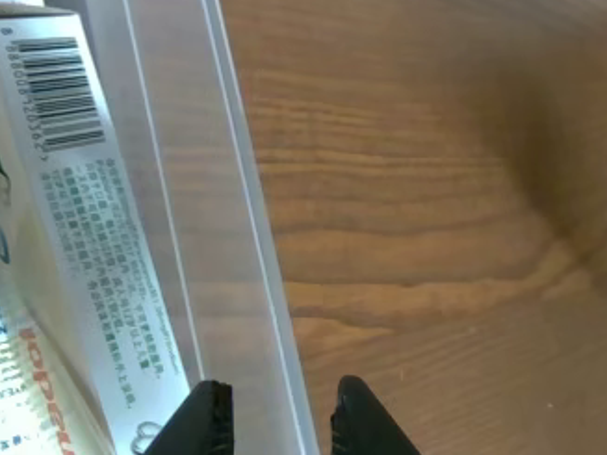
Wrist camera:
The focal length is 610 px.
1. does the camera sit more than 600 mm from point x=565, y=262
no
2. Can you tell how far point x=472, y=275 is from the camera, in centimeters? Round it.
34 cm, roughly.
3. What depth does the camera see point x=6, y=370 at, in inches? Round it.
That's 6 in.
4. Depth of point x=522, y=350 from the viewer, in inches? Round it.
That's 14 in.
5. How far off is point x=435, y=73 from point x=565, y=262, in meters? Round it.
Around 0.16 m, point to point.
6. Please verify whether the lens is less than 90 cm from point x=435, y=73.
yes
